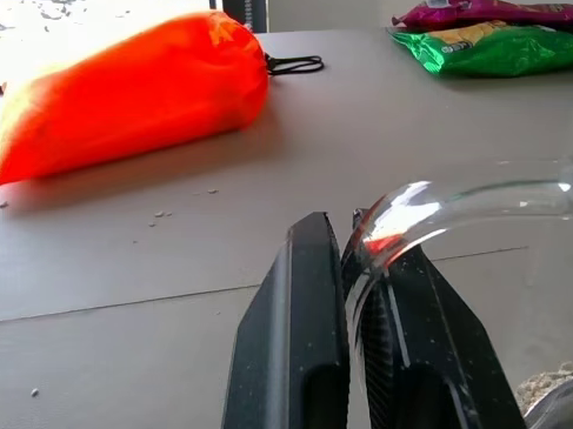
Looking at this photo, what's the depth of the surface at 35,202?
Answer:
0.237 m
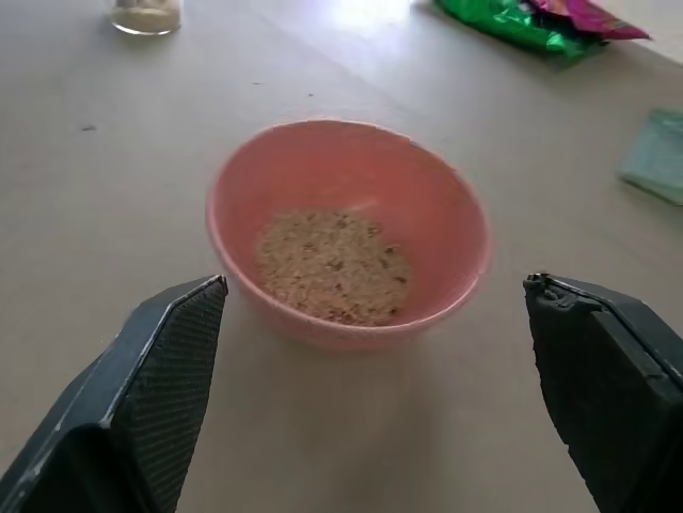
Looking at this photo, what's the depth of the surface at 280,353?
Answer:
0.198 m
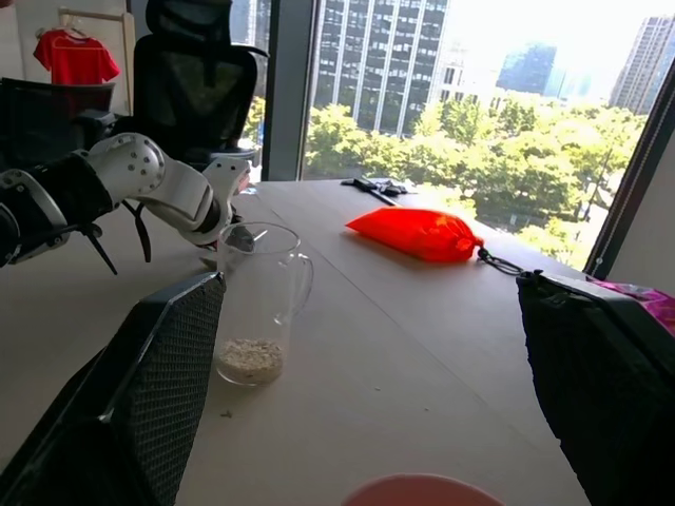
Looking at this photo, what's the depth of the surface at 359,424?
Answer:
0.333 m
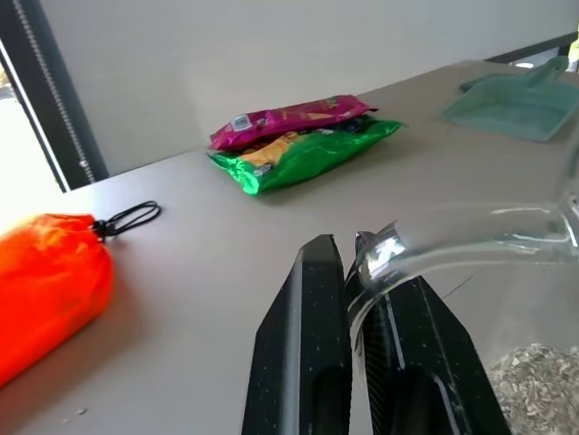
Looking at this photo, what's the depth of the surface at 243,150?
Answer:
0.472 m
